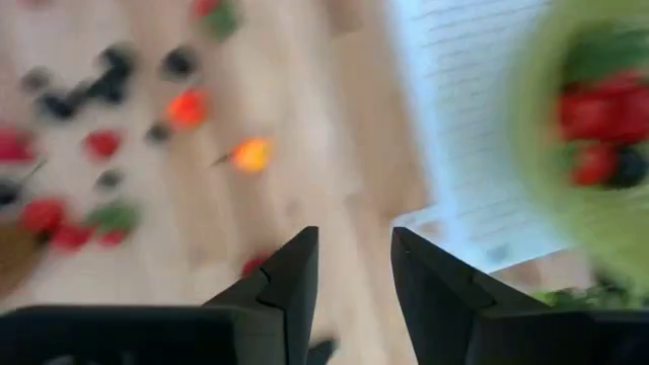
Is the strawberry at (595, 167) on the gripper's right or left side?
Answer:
Right.
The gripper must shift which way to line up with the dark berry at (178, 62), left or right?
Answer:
Left.
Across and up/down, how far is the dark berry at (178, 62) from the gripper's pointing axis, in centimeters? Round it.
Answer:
Left by 14 centimeters / up by 5 centimeters.
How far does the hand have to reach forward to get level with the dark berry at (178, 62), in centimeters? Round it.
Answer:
21 centimeters.
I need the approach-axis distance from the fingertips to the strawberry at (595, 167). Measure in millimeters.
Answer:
68 millimeters.
